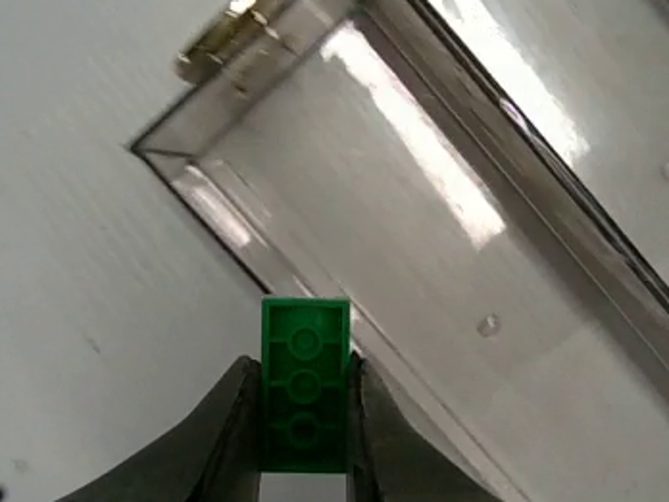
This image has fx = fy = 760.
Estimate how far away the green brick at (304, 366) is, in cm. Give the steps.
Physical size ≈ 3.1 cm
Edges: (303, 472), (306, 299)
Size in pixels = √((306 - 303)² + (472 - 299)²) = 173 px
Depth = focal length · physical size / size in pixels = 760 · 3.1 / 173 = 13.6 cm
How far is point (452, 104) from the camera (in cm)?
24.7
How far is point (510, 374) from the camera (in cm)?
26.0
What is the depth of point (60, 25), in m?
0.247
